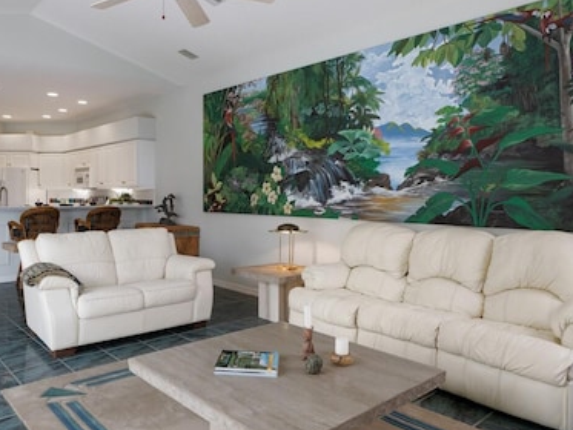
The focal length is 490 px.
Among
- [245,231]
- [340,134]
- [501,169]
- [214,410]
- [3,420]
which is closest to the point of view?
[214,410]

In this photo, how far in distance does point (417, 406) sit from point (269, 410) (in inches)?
52.9

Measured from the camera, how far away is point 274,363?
248cm

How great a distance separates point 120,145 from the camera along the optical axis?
26.5 feet

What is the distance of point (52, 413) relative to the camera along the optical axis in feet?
8.82

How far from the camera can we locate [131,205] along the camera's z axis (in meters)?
7.51

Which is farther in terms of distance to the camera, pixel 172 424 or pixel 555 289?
pixel 555 289

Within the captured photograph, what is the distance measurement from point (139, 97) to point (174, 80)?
1277 mm

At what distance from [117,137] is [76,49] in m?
2.18

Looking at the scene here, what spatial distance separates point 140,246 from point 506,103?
334 centimetres

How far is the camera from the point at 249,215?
615cm

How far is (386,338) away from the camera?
349cm

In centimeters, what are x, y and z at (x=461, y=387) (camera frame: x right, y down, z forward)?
(103, 103, 307)

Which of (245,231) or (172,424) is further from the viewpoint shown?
(245,231)

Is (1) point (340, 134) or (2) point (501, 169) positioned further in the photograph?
(1) point (340, 134)

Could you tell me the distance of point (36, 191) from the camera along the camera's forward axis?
9.67 m

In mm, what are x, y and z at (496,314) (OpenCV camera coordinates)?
(1391, 659, 3462)

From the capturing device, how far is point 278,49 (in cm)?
564

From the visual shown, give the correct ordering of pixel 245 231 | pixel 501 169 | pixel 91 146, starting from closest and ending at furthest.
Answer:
pixel 501 169 < pixel 245 231 < pixel 91 146

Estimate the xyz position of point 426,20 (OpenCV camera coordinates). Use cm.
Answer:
(120, -169, 435)

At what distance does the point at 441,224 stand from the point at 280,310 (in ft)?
5.44

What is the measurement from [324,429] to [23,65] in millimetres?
6121

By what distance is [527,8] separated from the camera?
3779 millimetres
